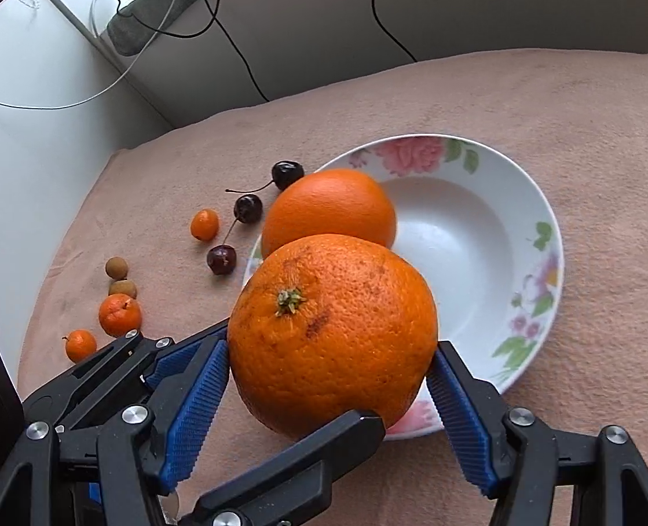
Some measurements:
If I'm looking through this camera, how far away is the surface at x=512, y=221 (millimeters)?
168 mm
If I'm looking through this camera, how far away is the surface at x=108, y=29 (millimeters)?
439 mm
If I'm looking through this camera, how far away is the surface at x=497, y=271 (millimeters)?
171 mm
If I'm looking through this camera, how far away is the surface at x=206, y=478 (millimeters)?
195 mm
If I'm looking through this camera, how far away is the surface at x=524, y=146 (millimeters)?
209 mm
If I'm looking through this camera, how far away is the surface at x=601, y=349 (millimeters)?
134 mm
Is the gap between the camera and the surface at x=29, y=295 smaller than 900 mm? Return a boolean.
True
